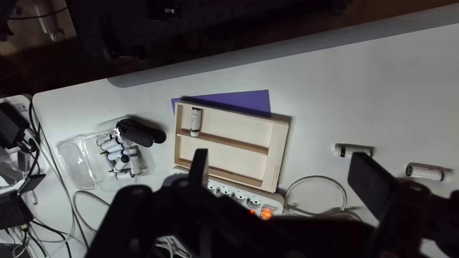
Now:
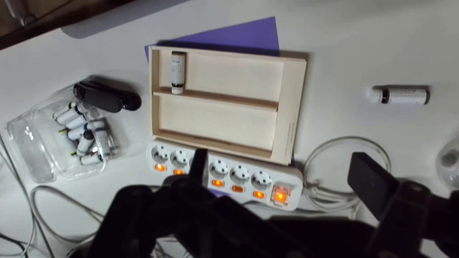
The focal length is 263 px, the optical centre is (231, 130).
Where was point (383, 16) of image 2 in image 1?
[343, 98]
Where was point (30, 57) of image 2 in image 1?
[80, 96]
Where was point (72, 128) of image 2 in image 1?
[111, 152]
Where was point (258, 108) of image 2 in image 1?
[254, 152]
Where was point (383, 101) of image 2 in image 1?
[341, 155]
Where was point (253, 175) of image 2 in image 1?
[248, 197]
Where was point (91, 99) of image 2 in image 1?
[131, 136]
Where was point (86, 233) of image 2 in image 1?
hidden
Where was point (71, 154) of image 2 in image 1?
[109, 170]
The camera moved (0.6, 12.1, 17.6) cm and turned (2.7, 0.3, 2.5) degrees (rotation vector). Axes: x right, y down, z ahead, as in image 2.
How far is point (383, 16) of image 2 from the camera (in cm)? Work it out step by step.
In image 1: (343, 98)
Lens distortion: small
Corrected for the turn = (343, 98) rotated by (-2.7, -0.3, -2.5) degrees = (340, 106)
Shift in y = 106 - 16 = 90 px
Pixels from centre = 106 - 130 = -24 px
Depth = (focal length · move down - pixels from centre · move ahead) / shift = (263 · 12.1 - (-24) · 17.6) / 90 = (3182.3 - (-422.4)) / 90 = 3604.7 / 90 = 40.1 cm
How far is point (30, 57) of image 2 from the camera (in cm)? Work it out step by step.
In image 1: (80, 96)
Lens distortion: small
Corrected for the turn = (80, 96) rotated by (-2.7, -0.3, -2.5) degrees = (78, 115)
Shift in y = 115 - 57 = 58 px
Pixels from centre = 115 - 130 = -15 px
Depth = (focal length · move down - pixels from centre · move ahead) / shift = (263 · 12.1 - (-15) · 17.6) / 58 = (3182.3 - (-264)) / 58 = 3446.3 / 58 = 59.4 cm
